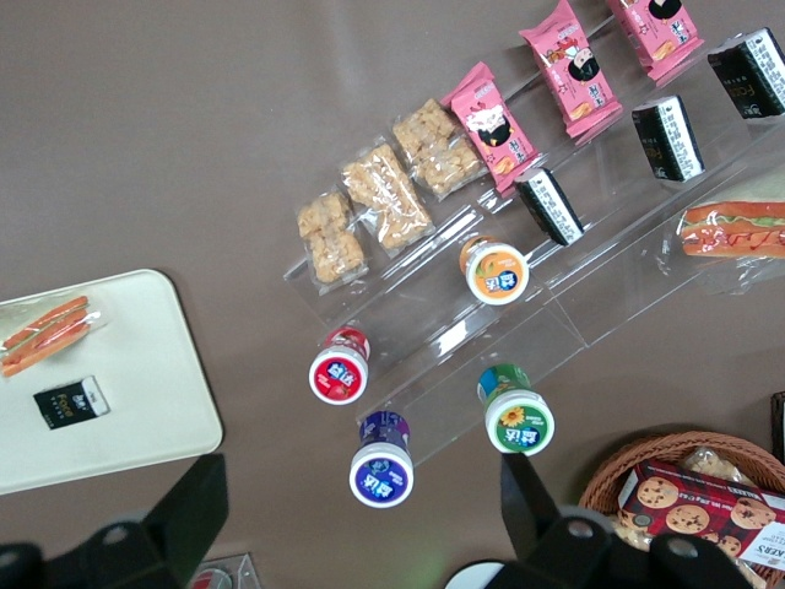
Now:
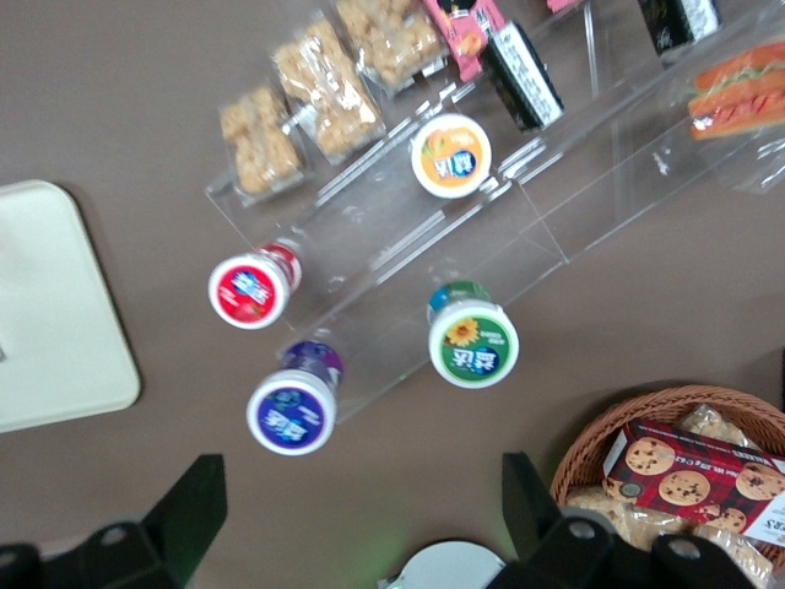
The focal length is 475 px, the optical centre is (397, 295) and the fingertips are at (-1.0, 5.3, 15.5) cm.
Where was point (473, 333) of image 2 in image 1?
[520, 417]
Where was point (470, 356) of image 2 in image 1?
[518, 434]
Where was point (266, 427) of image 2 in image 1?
[363, 487]
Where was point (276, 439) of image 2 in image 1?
[370, 496]
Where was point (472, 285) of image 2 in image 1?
[513, 367]
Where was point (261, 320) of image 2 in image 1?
[348, 398]
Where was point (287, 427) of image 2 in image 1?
[378, 487]
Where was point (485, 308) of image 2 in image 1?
[528, 398]
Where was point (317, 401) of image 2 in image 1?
[401, 467]
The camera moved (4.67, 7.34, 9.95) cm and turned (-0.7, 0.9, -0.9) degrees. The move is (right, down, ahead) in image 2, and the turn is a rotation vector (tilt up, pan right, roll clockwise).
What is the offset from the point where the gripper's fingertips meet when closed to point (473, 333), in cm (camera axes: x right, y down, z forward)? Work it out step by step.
In image 1: (520, 417)
Lens distortion: small
With the camera's turn undone = (520, 417) rotated by (0.7, -0.9, 0.9) degrees = (510, 412)
Parallax in y = 412 - 333 = 79 px
Pixels from centre = 412 - 295 = 117 px
Depth = (focal length * move down - pixels from centre * move ahead) / parallax = (475 * 7.34 - 117 * 9.95) / 79 = (3486.5 - 1164.15) / 79 = 2322.35 / 79 = 29.4 cm
Right of the camera = (x - centre x) * depth / focal length = (473 - 397) * 29.4 / 475 = 4.7 cm
Down from the camera = (y - centre y) * depth / focal length = (333 - 295) * 29.4 / 475 = 2.4 cm
From the fingertips = (right, down, depth) - fingertips = (4.7, 2.4, 29.4) - (-1.0, 5.3, 15.5) = (5.7, -2.9, 13.9) cm
If I closed now, would that point be between the fingertips? no
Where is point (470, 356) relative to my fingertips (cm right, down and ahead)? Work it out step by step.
In image 1: (518, 434)
Lens distortion: small
With the camera's turn undone = (518, 434) rotated by (0.7, -0.9, 0.9) degrees = (508, 429)
Parallax in y = 429 - 356 = 73 px
Pixels from centre = 429 - 295 = 134 px
Depth = (focal length * move down - pixels from centre * move ahead) / parallax = (475 * 7.34 - 134 * 9.95) / 73 = (3486.5 - 1333.3) / 73 = 2153.2 / 73 = 29.5 cm
Right of the camera = (x - centre x) * depth / focal length = (470 - 397) * 29.5 / 475 = 4.5 cm
Down from the camera = (y - centre y) * depth / focal length = (356 - 295) * 29.5 / 475 = 3.8 cm
From the fingertips = (right, down, depth) - fingertips = (4.5, 3.8, 29.5) - (-1.0, 5.3, 15.5) = (5.5, -1.5, 14.0) cm
If I closed now, would that point be between the fingertips? no
